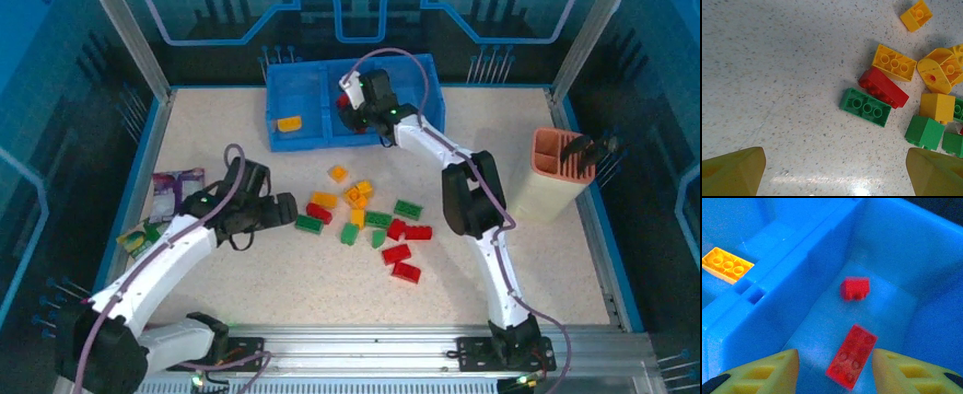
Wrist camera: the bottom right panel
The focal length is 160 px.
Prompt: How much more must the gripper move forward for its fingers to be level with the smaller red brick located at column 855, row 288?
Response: 127 mm

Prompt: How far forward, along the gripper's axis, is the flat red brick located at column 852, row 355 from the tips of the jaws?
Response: 61 mm

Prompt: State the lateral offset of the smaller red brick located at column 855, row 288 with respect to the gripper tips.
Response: 27 mm to the right

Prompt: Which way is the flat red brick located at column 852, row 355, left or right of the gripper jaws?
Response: Right

